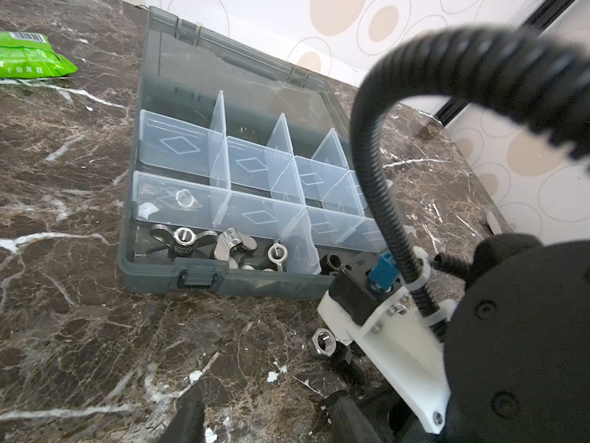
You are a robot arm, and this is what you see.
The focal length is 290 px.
Hooking the black bolt located at x=487, y=308 and towing it rightward across the picture would take it which way, away from the centre or toward the centre?
=> away from the centre
Splitting the image down the middle and listing items per half, on which half's list, right or left, does the black bolt located at x=487, y=308 not appear?
=> left
